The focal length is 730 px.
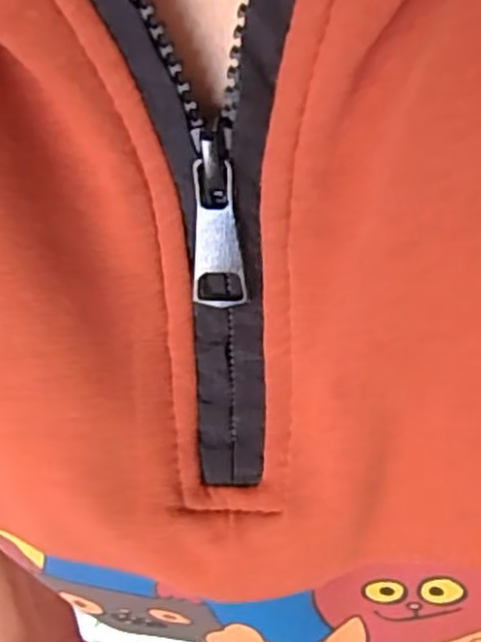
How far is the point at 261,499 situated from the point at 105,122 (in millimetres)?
87

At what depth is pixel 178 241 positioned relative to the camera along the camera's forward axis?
0.521 feet

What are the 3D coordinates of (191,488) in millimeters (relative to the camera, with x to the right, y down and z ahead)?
(-12, 41, 169)

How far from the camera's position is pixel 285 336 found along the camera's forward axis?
159 mm

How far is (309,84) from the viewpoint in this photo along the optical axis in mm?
139

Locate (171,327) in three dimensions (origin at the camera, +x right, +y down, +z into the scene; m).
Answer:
(-0.016, 0.002, 0.165)

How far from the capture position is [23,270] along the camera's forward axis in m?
0.148

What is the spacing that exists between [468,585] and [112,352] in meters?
0.107

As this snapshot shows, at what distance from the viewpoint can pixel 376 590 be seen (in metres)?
0.186

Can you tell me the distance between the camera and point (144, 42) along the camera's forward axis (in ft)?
0.453

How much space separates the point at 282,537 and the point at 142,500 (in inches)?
1.33

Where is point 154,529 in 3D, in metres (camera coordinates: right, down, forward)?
(-0.020, 0.050, 0.166)

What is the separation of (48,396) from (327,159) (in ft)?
0.252

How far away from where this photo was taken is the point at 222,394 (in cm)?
16.8

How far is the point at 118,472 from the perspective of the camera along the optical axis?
0.164m

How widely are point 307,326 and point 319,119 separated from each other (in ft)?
0.135

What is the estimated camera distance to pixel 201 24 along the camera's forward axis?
147mm

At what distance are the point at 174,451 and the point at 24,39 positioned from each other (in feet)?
0.291
